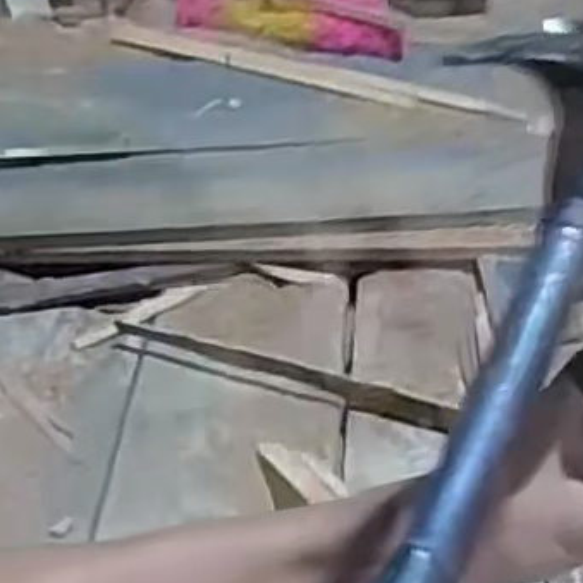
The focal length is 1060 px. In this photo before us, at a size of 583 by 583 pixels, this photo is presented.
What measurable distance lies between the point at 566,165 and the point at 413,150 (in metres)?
0.74

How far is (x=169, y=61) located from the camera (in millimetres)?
1208

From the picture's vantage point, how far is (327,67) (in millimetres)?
1144

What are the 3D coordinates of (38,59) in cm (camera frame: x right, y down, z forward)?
(-28.4, -25.9, 124.4)

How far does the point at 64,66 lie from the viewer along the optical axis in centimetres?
122.9

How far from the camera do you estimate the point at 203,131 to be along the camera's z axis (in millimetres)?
1129

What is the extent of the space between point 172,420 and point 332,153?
1.091 feet

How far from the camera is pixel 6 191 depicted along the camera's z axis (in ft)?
3.64

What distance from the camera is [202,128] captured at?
1.13 metres

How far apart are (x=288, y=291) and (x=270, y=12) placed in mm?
375

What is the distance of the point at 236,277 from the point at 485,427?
78.3 centimetres

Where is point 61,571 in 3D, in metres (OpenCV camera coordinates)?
(-0.076, 0.093, 0.349)

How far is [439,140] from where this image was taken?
3.328ft

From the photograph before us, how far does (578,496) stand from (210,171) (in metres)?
0.81

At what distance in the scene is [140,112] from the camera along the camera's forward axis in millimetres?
1157

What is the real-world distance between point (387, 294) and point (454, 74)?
26.6cm

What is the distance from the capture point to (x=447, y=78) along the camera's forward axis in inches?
43.35

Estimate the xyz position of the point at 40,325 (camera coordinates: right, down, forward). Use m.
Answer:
(-0.238, 0.034, 1.023)
